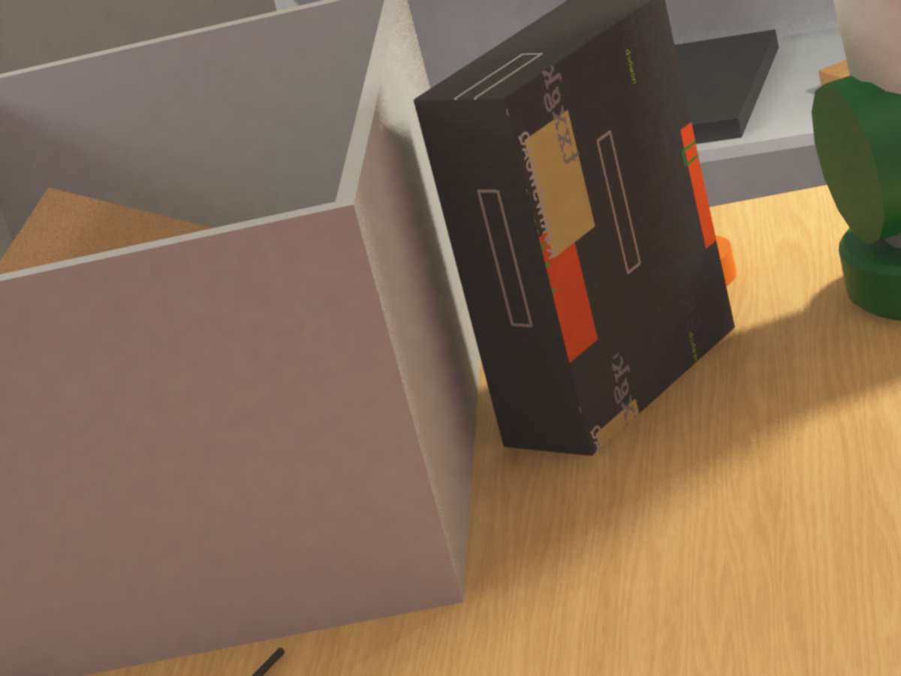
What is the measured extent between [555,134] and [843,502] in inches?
9.86

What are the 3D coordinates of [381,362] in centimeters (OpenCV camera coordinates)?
(-3.3, 1.2, 116.9)

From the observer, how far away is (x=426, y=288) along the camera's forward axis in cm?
132.3

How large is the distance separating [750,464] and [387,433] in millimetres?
215

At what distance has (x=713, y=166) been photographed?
2597 millimetres

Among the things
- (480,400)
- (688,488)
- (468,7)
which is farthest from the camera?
(468,7)

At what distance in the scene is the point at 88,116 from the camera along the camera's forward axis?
1.536m

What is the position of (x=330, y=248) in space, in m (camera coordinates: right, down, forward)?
(-0.057, -0.042, 1.146)

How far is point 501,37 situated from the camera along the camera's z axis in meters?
2.582

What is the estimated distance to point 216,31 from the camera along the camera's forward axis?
151.1 cm

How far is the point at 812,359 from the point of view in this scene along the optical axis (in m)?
1.382

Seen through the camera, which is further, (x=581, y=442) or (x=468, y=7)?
(x=468, y=7)

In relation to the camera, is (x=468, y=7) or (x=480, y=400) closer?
(x=480, y=400)

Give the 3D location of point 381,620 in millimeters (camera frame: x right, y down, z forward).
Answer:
(-35, 144, 1223)

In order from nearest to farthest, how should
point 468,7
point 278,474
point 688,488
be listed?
point 278,474 < point 688,488 < point 468,7

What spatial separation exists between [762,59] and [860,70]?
1.036 m

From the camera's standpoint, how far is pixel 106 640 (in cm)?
123.7

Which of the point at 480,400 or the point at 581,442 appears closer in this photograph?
the point at 581,442

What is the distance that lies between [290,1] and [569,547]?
45.20 inches

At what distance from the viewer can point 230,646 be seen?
1236mm

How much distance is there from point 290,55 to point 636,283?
0.296 metres

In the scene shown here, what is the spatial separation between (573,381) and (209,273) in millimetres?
252

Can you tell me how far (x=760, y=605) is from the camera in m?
1.146
